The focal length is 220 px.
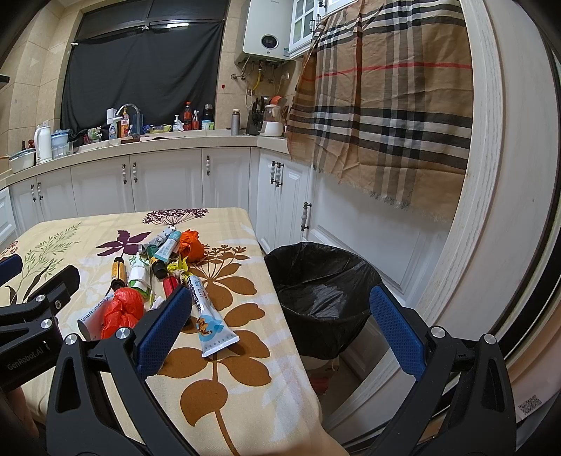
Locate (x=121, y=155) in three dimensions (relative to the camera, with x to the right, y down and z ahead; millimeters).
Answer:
(-892, -391, 915)

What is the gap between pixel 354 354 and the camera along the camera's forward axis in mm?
640

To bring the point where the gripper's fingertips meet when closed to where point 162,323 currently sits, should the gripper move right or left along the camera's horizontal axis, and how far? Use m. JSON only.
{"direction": "left", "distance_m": 0.053}

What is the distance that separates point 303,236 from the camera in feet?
2.940

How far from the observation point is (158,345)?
0.227ft

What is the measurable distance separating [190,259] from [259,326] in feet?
0.533

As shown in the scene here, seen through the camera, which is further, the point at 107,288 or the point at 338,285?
the point at 338,285

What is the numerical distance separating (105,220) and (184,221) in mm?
248

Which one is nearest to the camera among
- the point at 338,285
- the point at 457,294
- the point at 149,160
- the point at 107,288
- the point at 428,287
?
the point at 457,294

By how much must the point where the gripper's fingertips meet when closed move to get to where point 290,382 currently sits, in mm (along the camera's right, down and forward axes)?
(7, 110, 34)

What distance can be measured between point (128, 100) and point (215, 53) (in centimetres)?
82.1

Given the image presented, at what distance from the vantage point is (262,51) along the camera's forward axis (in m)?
1.180

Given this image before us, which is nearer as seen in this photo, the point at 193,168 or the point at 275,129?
the point at 193,168

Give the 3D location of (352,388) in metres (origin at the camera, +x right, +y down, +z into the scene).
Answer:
(0.256, 0.587, 0.588)

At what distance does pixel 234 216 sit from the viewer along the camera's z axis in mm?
506

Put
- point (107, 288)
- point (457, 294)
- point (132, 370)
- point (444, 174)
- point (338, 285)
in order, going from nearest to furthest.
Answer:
point (132, 370), point (457, 294), point (107, 288), point (444, 174), point (338, 285)

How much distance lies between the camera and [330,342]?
14.61 inches

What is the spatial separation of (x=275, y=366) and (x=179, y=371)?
9.6cm

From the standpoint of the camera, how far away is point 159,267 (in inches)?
10.93

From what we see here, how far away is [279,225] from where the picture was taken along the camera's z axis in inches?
43.79

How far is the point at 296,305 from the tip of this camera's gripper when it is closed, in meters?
0.398

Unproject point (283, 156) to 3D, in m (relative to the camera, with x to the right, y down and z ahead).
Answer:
(0.006, -0.326, 0.986)

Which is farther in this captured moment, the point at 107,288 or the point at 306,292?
the point at 306,292

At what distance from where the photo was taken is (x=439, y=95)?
26.6cm

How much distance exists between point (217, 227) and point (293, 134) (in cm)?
43.1

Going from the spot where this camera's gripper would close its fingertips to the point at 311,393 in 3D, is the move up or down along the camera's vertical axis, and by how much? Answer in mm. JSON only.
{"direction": "down", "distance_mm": 116}

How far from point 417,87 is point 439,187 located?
0.665ft
